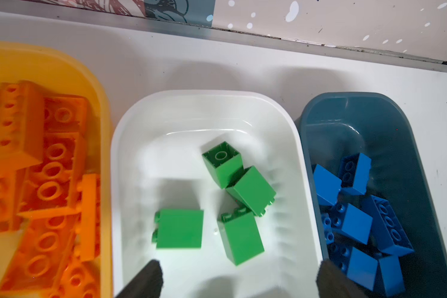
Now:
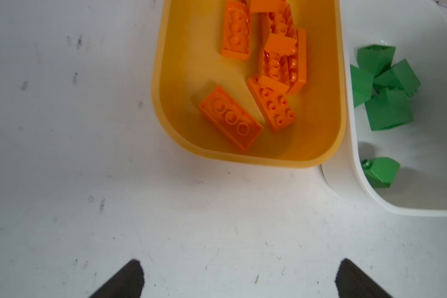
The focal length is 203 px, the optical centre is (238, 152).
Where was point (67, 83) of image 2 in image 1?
out of view
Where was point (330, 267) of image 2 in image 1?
out of view
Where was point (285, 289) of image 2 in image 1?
out of view
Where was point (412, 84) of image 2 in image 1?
[264, 198]
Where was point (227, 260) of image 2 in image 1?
out of view
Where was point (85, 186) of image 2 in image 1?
out of view
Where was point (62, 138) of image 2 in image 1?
out of view
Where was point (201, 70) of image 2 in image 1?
out of view
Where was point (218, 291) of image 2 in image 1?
out of view
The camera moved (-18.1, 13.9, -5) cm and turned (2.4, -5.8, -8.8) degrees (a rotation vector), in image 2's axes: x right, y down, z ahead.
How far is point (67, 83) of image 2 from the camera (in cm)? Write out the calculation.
Same point in image 1: out of view, so can't triangulate
Depth ≈ 19.2 cm
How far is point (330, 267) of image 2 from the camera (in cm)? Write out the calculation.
Same point in image 1: out of view, so can't triangulate
Depth ≈ 21.9 cm
